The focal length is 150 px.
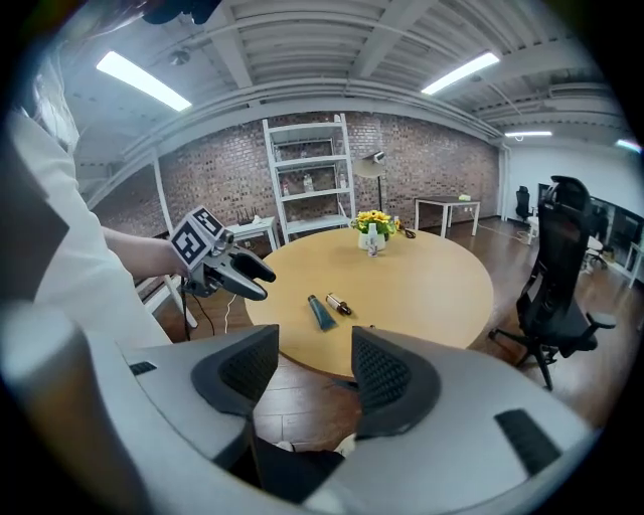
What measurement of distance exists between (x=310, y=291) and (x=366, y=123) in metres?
3.069

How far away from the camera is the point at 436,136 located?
2329 millimetres

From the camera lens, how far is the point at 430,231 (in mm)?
2900

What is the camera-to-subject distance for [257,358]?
0.084 m

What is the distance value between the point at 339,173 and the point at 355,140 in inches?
27.61

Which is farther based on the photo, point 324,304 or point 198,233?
point 324,304

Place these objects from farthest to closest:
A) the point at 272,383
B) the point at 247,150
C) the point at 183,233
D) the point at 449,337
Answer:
the point at 247,150 > the point at 272,383 > the point at 449,337 > the point at 183,233

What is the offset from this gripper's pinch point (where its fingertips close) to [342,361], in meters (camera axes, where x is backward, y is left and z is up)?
(-0.143, -0.053, -0.157)

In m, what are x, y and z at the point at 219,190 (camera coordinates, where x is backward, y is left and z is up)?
(-2.210, 1.677, 1.035)

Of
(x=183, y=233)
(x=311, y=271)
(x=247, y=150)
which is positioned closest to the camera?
(x=183, y=233)

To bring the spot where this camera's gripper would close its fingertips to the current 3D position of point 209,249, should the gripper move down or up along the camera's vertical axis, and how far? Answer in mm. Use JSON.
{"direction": "up", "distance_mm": 55}

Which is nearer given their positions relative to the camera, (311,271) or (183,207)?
(311,271)

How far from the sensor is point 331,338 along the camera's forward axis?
305 mm

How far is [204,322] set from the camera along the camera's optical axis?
1373 mm

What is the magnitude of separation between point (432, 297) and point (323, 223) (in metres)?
1.836

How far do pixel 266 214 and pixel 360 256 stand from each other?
87.68 inches

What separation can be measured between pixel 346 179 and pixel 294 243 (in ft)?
6.470

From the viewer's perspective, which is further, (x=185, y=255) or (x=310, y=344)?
(x=310, y=344)

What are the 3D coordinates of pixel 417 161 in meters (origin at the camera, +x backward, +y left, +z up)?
(-2.494, -2.002, 1.832)

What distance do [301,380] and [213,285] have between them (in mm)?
964

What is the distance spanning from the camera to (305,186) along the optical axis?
1.955 metres

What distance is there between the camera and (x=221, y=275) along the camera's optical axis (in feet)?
0.743

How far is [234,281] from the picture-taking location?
23.4 cm

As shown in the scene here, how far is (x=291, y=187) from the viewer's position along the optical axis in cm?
237.6

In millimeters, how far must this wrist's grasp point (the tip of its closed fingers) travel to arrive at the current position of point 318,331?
258

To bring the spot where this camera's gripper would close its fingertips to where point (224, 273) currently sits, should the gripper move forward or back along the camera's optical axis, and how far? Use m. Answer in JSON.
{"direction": "forward", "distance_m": 0.121}

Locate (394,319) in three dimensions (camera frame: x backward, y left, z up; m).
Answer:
(-0.320, -0.181, -0.161)
